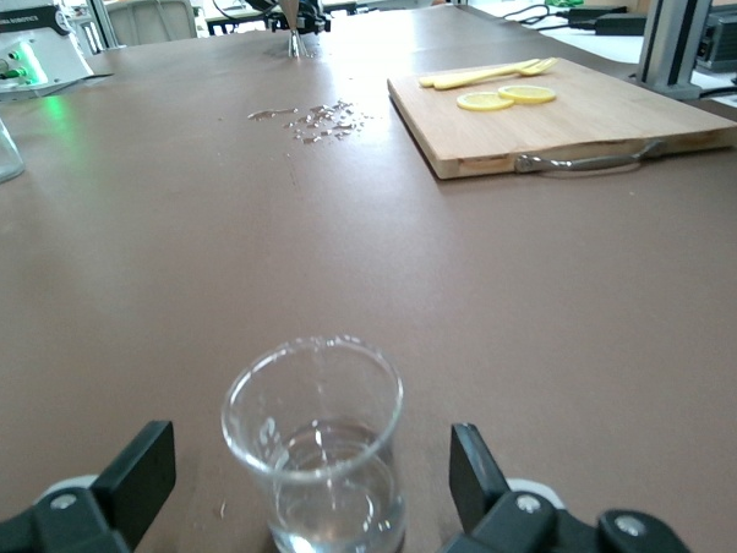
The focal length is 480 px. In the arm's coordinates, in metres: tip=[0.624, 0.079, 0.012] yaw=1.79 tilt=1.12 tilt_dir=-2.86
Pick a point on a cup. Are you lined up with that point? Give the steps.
Cup: at (311, 415)
Where the gripper would land if lowered straight down: (325, 464)
Error right in the picture ~ -0.006 m
Error up in the picture ~ 0.023 m
Picture right, in the arm's axes = (cos(yaw), sin(yaw)) = (cos(1.79), sin(1.79)) = (-0.217, 0.976)
Picture up, in the arm's axes = (-sin(yaw), cos(yaw)) = (-0.976, -0.217)
Move = error right * picture right + error up * picture up = -0.006 * (-0.217, 0.976) + 0.023 * (-0.976, -0.217) = (-0.021, -0.011) m
Goal = tip + move = (0.624, 0.079) + (-0.021, -0.011) = (0.603, 0.068) m
Length of the move = sqrt((-0.021)**2 + (-0.011)**2) = 0.024 m
Lined up (within 0.02 m)? 0.024 >= 0.02, so no
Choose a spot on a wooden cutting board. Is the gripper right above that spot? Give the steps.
Wooden cutting board: at (602, 115)
Where the gripper would land if lowered straight down: (325, 464)
Error right in the picture ~ 0.242 m
Error up in the picture ~ 0.315 m
Picture right, in the arm's axes = (cos(yaw), sin(yaw)) = (cos(1.79), sin(1.79)) = (-0.217, 0.976)
Picture up, in the arm's axes = (-sin(yaw), cos(yaw)) = (-0.976, -0.217)
Move = error right * picture right + error up * picture up = 0.242 * (-0.217, 0.976) + 0.315 * (-0.976, -0.217) = (-0.360, 0.168) m
Goal = tip + move = (0.624, 0.079) + (-0.360, 0.168) = (0.264, 0.247) m
Length of the move = sqrt((-0.360)**2 + 0.168**2) = 0.397 m
Lined up (within 0.02 m)? 0.397 >= 0.02, so no
